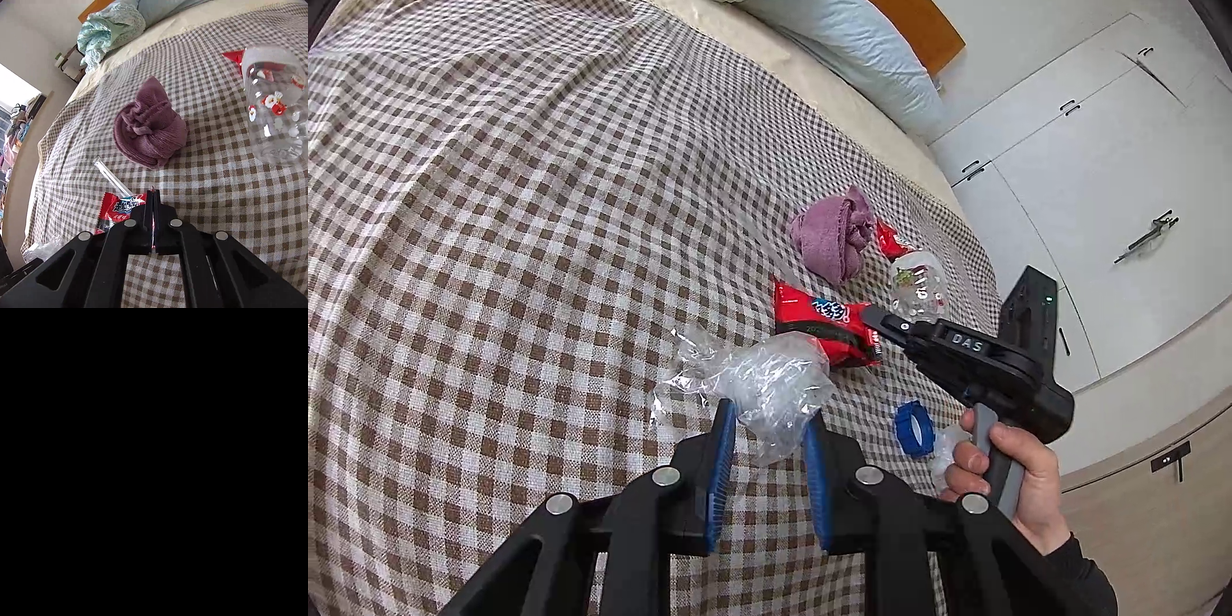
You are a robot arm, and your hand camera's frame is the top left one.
depth check: the spot at pixel <118, 198> vs the spot at pixel <32, 169>, which is farther Answer: The spot at pixel <32, 169>.
Need depth of the purple towel located at <149, 132> from the camera. Give it in m. Answer: Roughly 0.137 metres.
Which is nearest the camera out of the red snack wrapper located at <121, 208> and the spot at pixel <57, 141>? Answer: The red snack wrapper located at <121, 208>.
At what distance from the camera does the spot at pixel <40, 234> appear (m)? Answer: Roughly 0.262 metres.
What's the depth to the spot at pixel <256, 190> (m)? Answer: Roughly 0.092 metres.
distance from camera to the spot at pixel <255, 92> (m)? Answer: Roughly 0.075 metres.
